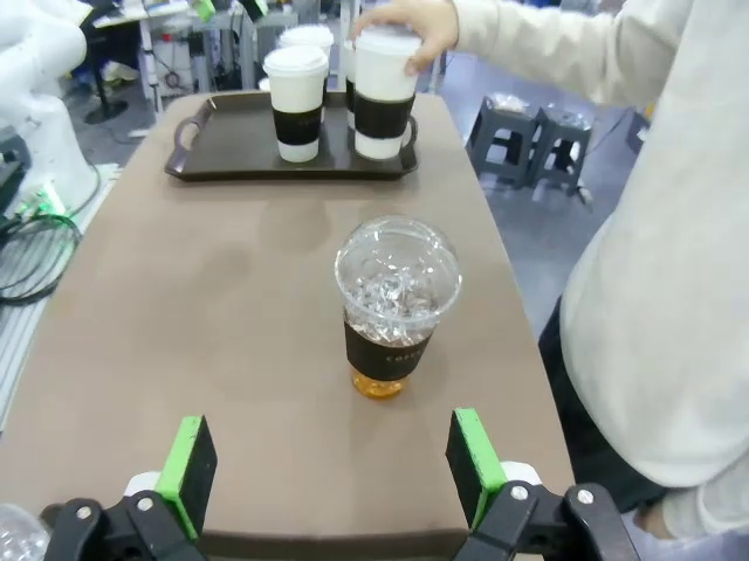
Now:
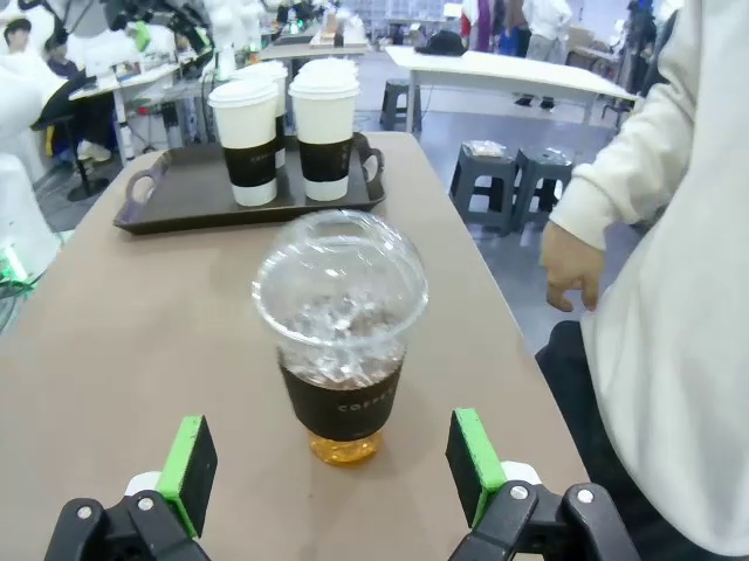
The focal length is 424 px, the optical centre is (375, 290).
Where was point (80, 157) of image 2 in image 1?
[105, 80]
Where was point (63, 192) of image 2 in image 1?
[81, 115]
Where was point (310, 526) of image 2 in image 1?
[349, 445]
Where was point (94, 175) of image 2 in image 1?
[113, 98]
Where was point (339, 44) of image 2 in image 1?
out of view
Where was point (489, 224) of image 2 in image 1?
[504, 176]
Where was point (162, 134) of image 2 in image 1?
[185, 61]
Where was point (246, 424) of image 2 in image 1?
[297, 361]
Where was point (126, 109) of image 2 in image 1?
[152, 37]
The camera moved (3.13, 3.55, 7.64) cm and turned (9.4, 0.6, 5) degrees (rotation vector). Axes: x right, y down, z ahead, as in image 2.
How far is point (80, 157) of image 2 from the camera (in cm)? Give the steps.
In image 1: (105, 80)
Lens distortion: too large to triangulate
Depth by eye ≈ 246.6 cm
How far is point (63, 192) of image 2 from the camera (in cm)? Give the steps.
In image 1: (81, 115)
Lens distortion: too large to triangulate
Depth by eye ≈ 268.5 cm
